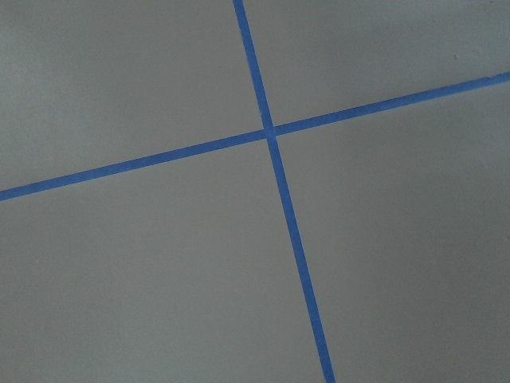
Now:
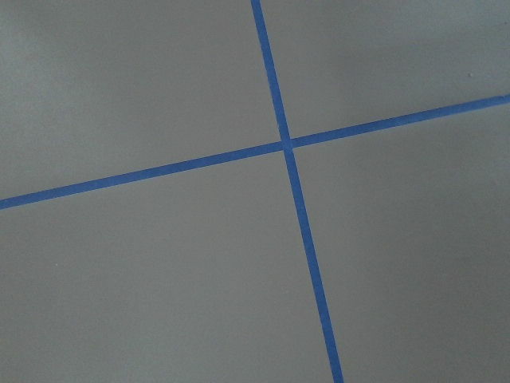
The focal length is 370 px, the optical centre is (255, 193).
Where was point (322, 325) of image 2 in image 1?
[310, 316]
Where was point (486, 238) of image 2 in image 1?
[475, 223]
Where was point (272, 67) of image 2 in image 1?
[253, 53]
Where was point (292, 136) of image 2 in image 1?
[274, 124]
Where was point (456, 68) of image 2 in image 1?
[441, 49]
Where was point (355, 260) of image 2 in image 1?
[342, 249]
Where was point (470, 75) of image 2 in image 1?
[456, 56]
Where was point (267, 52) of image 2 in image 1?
[247, 38]
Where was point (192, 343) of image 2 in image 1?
[177, 338]
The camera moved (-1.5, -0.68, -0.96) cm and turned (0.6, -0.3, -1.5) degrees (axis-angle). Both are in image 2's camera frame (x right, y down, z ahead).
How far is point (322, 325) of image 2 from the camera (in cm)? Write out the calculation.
In image 1: (310, 316)
Lens distortion: small
Corrected for the turn = (310, 316) rotated by (-0.6, 0.3, 1.5) degrees = (309, 322)
Shift in x = 309 − 322 = -13 px
Pixels from centre = 309 − 255 = 54 px
Depth = (focal length × move right − pixels from centre × move ahead) / shift = (370 × (-1.5) − 54 × (-0.96)) / (-13) = (-555 − (-51.84)) / (-13) = -503.16 / (-13) = 38.7 cm
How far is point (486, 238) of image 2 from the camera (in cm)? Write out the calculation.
In image 1: (475, 223)
Lens distortion: small
Corrected for the turn = (475, 223) rotated by (-0.6, 0.3, 1.5) degrees = (477, 233)
Shift in x = 477 − 486 = -9 px, too small to triangulate
Depth ≈ 38.1 cm
